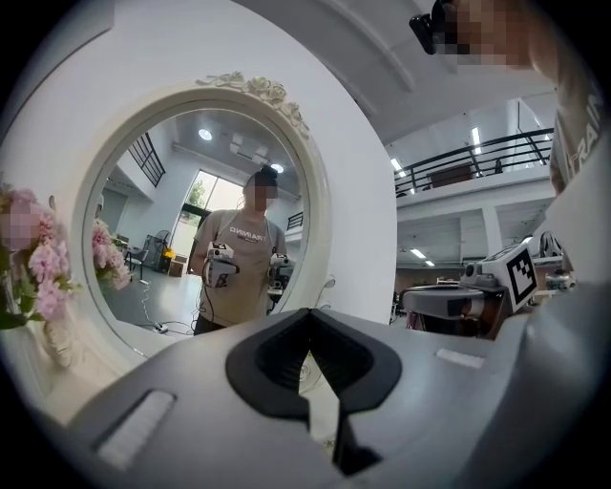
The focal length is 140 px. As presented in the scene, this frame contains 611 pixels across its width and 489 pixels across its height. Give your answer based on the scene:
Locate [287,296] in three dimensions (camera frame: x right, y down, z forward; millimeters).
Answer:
(-41, 116, 285)

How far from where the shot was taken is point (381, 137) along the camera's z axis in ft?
10.68

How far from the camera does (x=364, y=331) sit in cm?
6.7

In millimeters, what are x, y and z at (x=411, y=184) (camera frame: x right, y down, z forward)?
(2122, -1137, 2464)

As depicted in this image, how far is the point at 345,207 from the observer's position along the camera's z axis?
431mm

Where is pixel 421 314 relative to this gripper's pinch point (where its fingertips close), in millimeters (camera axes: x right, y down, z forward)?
(136, 41, 33)

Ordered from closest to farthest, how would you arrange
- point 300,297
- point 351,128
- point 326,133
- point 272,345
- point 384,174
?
1. point 272,345
2. point 300,297
3. point 326,133
4. point 351,128
5. point 384,174

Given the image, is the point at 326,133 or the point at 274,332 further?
the point at 326,133

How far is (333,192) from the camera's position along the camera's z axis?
0.40m

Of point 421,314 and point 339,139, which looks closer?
point 421,314

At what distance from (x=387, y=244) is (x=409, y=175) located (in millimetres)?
2837

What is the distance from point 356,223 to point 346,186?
128 mm

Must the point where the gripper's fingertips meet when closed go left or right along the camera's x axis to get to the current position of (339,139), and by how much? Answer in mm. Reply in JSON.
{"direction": "right", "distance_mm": 107}

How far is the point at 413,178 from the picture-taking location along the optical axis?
7.858 ft

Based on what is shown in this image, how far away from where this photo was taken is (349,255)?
430mm

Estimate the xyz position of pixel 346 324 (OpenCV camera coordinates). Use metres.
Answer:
(0.024, 0.052, 0.080)

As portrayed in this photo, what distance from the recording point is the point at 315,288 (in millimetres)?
296

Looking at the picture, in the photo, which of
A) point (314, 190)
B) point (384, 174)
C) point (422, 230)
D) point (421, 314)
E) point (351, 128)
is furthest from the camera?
point (422, 230)

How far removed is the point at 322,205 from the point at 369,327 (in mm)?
287

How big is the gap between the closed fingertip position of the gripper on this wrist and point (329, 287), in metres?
0.23

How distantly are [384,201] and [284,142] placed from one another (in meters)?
0.57

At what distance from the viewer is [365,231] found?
0.51 meters

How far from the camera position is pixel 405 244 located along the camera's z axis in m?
3.71

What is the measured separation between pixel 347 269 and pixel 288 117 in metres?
0.44

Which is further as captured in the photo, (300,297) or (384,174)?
(384,174)

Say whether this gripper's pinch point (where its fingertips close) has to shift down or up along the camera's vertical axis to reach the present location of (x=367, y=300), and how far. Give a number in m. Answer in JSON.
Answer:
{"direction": "down", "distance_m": 0.171}

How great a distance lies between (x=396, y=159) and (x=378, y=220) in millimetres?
4675
